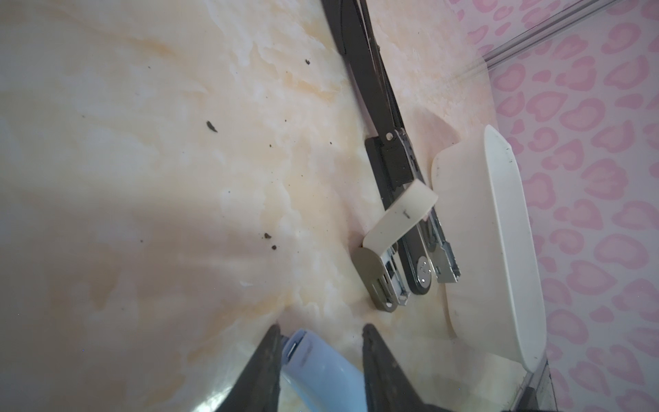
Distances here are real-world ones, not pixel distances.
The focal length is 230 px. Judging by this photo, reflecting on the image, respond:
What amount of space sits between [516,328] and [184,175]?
28.7cm

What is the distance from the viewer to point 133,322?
92 millimetres

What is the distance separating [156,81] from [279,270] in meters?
0.110

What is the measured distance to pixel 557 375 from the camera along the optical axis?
56.0 centimetres

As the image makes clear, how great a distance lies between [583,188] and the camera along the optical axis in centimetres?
54.6

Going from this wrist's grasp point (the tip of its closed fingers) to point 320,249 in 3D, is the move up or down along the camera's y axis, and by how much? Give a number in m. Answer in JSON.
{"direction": "up", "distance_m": 0.022}

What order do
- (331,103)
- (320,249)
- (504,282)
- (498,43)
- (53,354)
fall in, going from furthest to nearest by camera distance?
(498,43) → (504,282) → (331,103) → (320,249) → (53,354)

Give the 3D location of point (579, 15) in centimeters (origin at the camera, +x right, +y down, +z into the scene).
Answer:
(61.5, -42.0, 54.6)

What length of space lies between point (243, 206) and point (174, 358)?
0.232 ft

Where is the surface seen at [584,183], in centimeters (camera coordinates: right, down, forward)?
(62.6, -4.8, 54.5)

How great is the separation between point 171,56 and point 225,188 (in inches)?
2.64

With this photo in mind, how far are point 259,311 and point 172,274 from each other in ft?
0.155

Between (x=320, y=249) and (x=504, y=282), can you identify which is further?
(x=504, y=282)

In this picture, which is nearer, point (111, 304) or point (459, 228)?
point (111, 304)

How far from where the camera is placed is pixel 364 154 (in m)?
0.210

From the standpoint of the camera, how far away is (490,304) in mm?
223

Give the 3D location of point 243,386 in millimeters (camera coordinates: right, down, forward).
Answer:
(-21, 47, 64)

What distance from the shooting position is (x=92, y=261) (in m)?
0.087

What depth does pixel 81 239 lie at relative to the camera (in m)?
0.086

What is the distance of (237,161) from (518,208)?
391mm

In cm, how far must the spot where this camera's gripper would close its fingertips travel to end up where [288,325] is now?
4.7

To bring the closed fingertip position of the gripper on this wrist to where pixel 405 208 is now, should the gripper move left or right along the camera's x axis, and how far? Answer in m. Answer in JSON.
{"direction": "right", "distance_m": 0.048}

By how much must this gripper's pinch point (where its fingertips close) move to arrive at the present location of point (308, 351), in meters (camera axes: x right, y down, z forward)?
(-0.006, 0.018, 0.022)

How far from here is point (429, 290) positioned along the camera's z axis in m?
0.248

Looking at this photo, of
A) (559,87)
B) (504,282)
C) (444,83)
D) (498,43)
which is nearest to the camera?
(504,282)

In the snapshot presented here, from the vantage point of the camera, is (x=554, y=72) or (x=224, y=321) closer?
(x=224, y=321)

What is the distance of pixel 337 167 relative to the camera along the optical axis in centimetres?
18.4
